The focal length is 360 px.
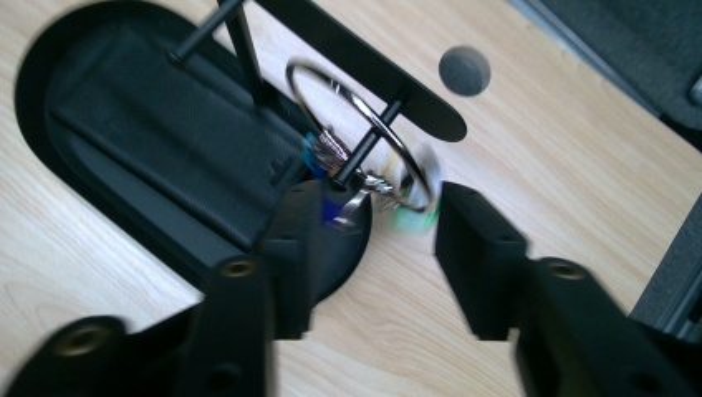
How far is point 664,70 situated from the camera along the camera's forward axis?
1089mm

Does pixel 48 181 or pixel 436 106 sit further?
pixel 48 181

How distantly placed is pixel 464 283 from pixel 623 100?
36.7 cm

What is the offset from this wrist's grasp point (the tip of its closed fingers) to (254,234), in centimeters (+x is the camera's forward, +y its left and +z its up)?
(18.2, 8.7, -2.3)

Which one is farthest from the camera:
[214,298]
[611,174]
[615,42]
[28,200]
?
[615,42]

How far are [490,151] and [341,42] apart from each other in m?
0.240

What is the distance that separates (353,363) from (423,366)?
5.8 cm

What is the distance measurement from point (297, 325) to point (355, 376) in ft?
0.797

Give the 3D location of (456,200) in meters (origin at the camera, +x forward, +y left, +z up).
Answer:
(0.092, -0.027, -0.001)

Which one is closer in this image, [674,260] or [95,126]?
[95,126]

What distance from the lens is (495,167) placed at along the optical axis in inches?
12.72

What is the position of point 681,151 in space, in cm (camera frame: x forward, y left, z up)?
(34.4, -31.8, 4.5)

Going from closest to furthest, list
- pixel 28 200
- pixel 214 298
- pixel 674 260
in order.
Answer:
pixel 214 298 → pixel 28 200 → pixel 674 260

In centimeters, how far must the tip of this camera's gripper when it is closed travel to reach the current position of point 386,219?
19.7

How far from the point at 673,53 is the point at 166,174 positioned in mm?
1454

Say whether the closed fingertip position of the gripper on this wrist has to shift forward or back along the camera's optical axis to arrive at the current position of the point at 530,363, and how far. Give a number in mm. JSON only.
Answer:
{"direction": "back", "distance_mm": 45}

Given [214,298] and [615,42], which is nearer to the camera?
[214,298]

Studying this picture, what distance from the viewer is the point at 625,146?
33.8cm

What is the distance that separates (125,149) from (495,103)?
322 mm

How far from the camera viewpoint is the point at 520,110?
33.1 centimetres

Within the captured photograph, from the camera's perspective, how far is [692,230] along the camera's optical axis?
1.037 m

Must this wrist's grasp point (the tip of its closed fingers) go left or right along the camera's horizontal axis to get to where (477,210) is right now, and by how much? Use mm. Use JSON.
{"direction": "right", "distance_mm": 22}

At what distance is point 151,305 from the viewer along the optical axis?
0.282 meters

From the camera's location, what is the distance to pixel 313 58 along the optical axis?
0.316 metres

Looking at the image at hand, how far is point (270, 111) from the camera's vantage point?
305 mm

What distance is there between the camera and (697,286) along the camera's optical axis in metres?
1.015

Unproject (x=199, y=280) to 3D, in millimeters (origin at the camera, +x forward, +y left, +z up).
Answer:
(287, 120, -66)
